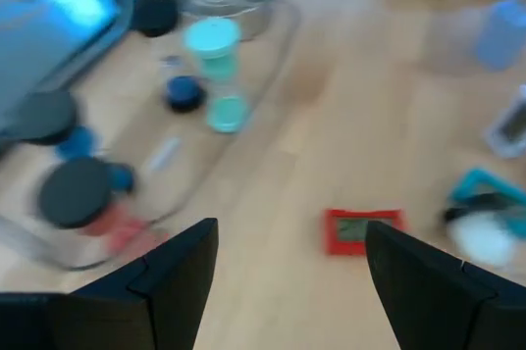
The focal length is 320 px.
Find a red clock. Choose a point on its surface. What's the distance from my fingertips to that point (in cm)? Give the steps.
Where the fingertips would meet: at (290, 233), depth ≈ 11.0 cm
Red clock: at (346, 223), depth ≈ 25.6 cm
Forward = object depth − fingertip depth = 25.6 − 11.0 = 14.6 cm
Right of the fingertips ≈ 5.9 cm
Down from the fingertips ≈ 1.7 cm
Distance = √(forward² + right² + down²) = √(14.6² + 5.9² + 1.7²) = 15.8 cm
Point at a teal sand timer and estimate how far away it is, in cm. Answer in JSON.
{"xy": [213, 35], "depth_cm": 25.5}
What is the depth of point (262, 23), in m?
0.417
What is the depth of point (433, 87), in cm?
34.8
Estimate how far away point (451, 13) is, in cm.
42.0
